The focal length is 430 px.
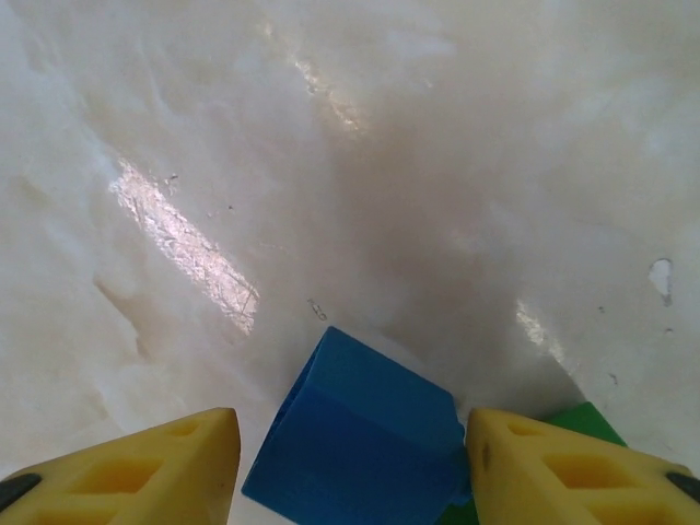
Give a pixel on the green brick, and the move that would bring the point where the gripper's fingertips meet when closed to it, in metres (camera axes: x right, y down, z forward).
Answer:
(591, 422), offset (0.058, 0.002, 0.010)

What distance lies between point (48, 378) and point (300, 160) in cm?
10.0

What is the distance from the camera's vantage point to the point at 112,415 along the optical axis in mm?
128

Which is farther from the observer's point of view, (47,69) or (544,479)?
(47,69)

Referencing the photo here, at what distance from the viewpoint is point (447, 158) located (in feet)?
0.336

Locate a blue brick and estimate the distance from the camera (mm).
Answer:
(361, 444), 83 mm

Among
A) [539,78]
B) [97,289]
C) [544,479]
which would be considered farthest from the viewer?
[97,289]

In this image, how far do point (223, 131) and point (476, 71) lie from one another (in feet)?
0.202

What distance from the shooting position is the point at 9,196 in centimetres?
11.6

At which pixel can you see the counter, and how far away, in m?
(327, 165), 0.106 m

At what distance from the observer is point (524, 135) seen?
0.100m

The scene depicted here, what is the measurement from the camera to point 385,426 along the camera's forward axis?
0.273ft

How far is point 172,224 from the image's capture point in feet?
0.370

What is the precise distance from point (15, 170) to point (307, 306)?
86 mm

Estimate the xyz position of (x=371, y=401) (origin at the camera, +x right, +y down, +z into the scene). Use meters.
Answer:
(0.004, 0.028, 0.089)

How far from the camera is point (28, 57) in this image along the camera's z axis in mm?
107

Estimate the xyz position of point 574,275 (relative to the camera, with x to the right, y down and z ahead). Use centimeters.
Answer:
(5.5, 0.2, 10.6)

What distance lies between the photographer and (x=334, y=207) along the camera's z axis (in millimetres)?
108

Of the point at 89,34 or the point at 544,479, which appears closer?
the point at 544,479

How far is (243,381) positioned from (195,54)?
0.281ft
